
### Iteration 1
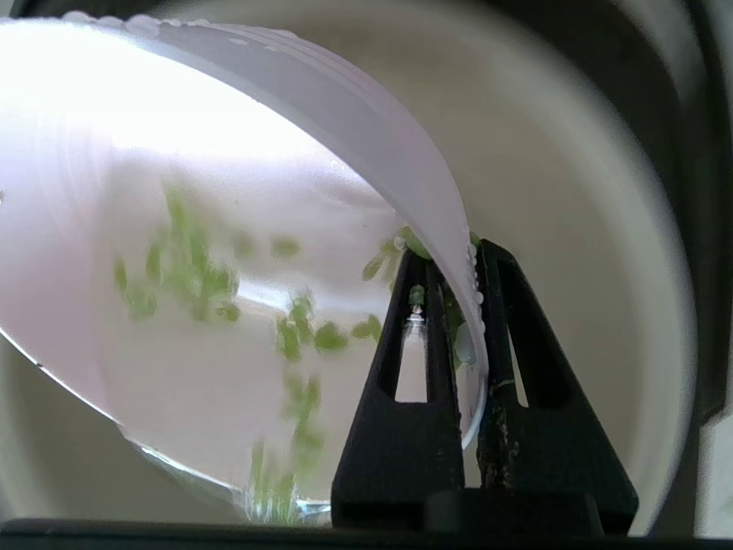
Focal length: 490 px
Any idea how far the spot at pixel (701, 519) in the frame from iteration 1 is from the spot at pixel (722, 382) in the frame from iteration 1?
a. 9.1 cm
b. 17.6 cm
a
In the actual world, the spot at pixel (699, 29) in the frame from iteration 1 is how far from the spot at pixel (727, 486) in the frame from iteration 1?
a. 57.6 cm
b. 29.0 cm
b

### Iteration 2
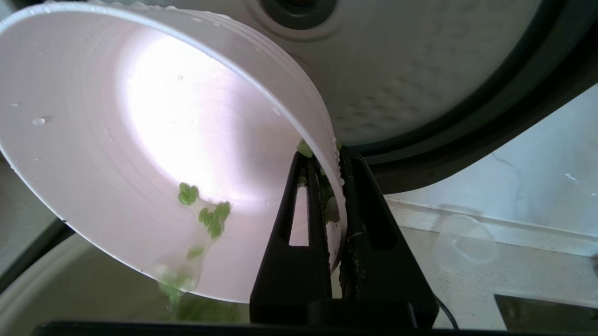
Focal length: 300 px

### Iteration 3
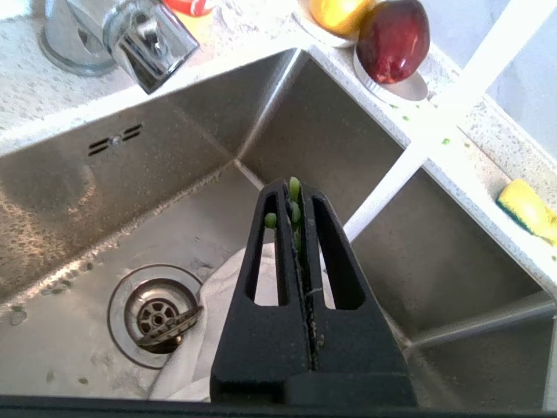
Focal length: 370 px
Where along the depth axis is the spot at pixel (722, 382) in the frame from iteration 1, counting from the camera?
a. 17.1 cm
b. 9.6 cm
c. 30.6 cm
c

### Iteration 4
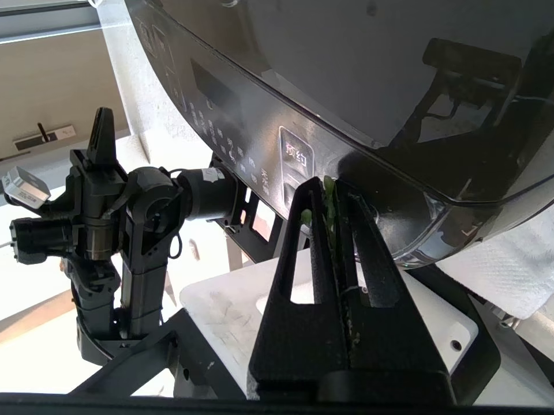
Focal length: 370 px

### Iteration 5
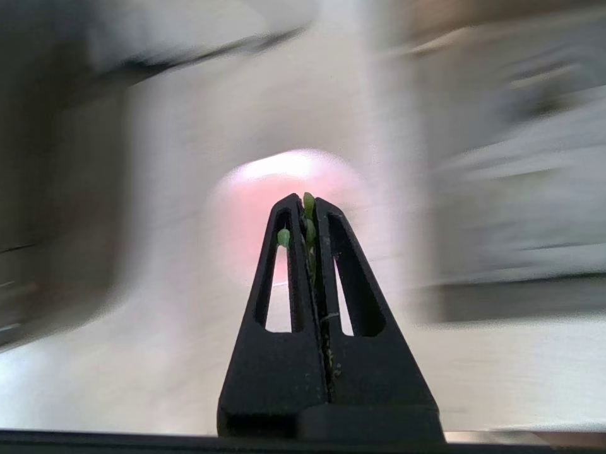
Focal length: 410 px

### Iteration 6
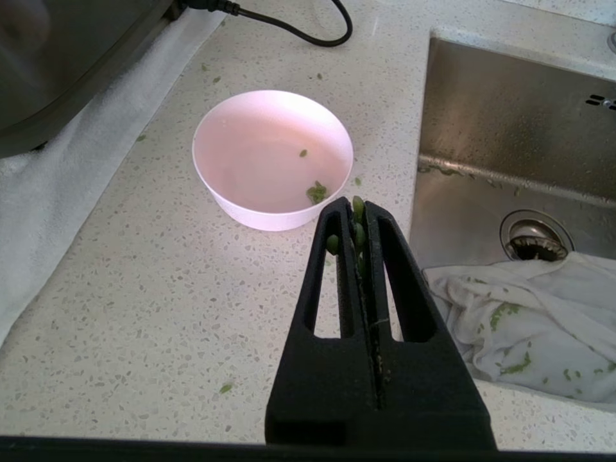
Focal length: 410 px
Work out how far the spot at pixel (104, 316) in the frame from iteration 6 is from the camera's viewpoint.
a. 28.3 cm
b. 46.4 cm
a
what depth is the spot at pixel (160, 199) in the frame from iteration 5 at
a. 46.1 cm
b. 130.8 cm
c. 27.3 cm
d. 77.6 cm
a
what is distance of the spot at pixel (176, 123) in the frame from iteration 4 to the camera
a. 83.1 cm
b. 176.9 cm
a
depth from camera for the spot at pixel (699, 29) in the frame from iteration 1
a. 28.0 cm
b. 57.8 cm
a
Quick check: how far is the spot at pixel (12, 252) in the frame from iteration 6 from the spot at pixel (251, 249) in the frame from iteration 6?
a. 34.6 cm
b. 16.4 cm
b
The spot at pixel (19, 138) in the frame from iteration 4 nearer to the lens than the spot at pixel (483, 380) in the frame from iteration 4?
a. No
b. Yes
a
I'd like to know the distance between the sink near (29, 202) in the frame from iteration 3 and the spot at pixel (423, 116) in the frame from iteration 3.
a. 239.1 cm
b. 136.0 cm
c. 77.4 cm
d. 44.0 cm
d
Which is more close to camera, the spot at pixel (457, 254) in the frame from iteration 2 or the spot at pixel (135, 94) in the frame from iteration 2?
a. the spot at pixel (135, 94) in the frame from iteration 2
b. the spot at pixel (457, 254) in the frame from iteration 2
a
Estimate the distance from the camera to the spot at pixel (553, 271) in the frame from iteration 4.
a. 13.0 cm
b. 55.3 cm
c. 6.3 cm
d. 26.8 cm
d
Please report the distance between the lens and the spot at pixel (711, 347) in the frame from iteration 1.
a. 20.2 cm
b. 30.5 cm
b
